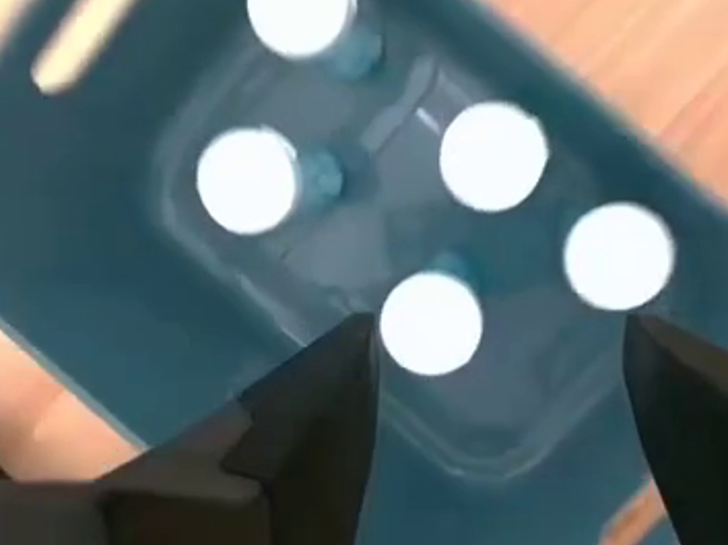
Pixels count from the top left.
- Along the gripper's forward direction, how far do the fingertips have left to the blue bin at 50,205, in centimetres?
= 8.9
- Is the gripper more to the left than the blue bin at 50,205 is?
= No.
